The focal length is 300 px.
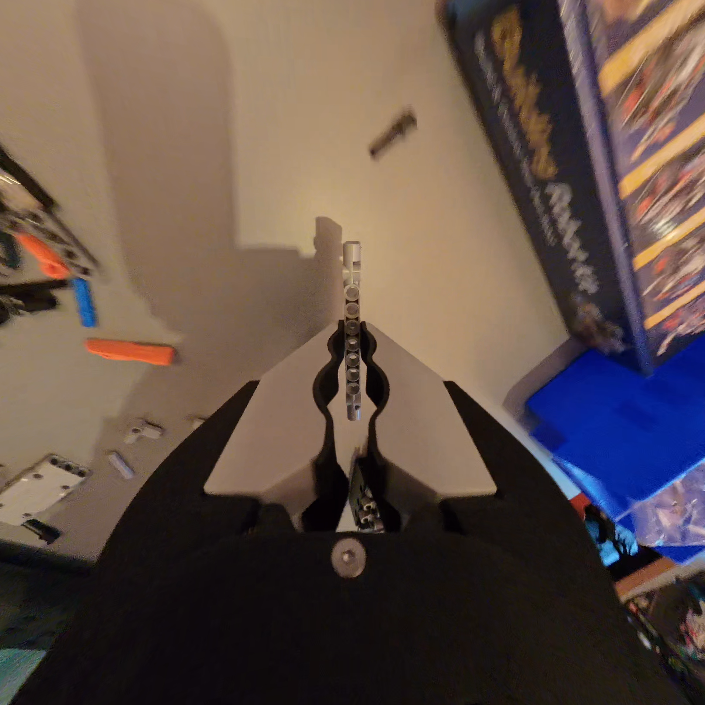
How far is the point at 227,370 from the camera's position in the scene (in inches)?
7.11

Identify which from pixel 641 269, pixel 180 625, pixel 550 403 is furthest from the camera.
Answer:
pixel 550 403

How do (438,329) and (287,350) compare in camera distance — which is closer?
(287,350)

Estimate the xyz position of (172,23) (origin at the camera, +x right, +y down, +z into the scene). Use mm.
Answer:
(-66, -121, 109)

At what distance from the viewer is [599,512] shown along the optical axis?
1.571 m

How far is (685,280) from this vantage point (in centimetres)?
15.4

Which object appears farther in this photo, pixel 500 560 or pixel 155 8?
pixel 155 8

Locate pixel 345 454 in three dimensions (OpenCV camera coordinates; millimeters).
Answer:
(-6, 85, 250)

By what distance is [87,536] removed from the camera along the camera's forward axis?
0.697 ft

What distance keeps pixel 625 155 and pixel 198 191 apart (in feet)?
0.577

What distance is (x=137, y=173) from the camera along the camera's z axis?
126mm

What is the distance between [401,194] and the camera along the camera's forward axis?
15.9 cm

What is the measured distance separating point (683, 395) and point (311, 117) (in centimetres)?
27.7

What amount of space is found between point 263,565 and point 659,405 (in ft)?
0.882

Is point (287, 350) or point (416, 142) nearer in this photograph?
point (416, 142)

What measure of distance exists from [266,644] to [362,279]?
160 millimetres

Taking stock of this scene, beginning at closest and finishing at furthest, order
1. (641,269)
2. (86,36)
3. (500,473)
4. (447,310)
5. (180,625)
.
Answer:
1. (180,625)
2. (500,473)
3. (86,36)
4. (641,269)
5. (447,310)

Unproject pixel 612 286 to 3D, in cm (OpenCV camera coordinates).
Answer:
(13.8, -3.6, 15.8)

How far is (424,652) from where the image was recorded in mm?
40

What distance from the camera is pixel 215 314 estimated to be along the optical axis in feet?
0.535

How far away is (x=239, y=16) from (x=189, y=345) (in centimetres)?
14.4

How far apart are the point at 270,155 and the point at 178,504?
142 millimetres

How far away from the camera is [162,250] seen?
142mm
